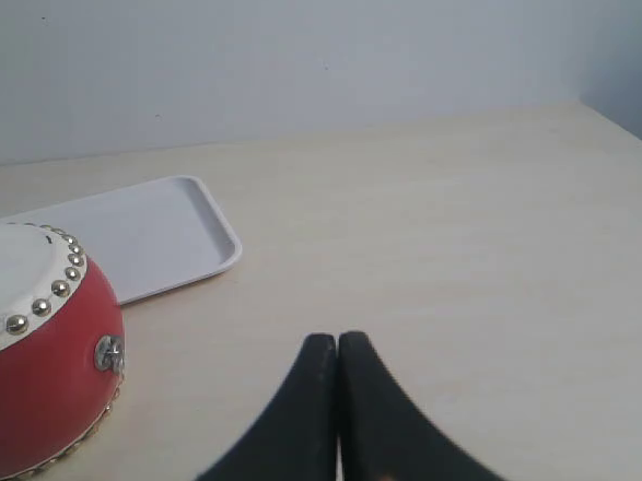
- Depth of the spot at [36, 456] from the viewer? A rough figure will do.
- 30 centimeters
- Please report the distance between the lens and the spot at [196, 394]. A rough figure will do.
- 35 centimeters
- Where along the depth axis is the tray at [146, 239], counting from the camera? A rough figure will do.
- 50 centimeters
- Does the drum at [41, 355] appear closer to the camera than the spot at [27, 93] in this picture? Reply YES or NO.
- YES
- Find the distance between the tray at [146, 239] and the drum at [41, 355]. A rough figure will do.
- 23 centimeters
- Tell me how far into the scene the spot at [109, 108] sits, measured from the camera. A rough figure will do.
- 64 centimeters
